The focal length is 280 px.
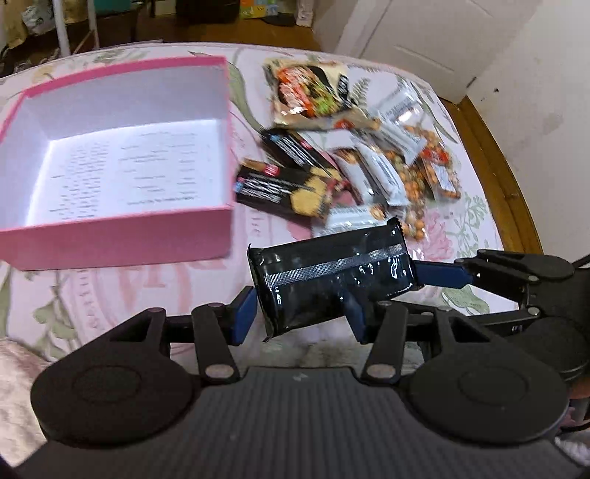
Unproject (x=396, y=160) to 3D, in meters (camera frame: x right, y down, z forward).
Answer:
(0.144, -0.101, 0.379)

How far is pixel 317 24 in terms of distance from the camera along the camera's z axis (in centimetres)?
133.5

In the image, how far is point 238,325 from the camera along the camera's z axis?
0.346 ft

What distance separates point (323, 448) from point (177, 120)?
15.23 inches

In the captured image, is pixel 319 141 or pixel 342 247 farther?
pixel 319 141

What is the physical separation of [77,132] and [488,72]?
1.994 metres

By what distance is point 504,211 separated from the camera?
123.4cm

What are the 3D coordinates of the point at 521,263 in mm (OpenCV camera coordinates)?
(166, 26, 153)

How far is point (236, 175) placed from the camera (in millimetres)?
309

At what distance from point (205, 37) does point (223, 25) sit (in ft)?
0.645

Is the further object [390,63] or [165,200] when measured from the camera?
[390,63]

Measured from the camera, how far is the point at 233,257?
28.6cm

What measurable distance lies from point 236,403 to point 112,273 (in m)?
0.262

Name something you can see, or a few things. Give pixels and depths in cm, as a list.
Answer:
- black foil snack packet (332, 279): 16.8 cm
- floral pink cloth (110, 294): 23.0 cm
- open pink box (118, 235): 18.5 cm
- white door (423, 33): 106.1 cm

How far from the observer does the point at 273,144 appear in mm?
334

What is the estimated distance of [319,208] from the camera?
0.962 feet

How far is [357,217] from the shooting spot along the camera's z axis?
1.009 feet
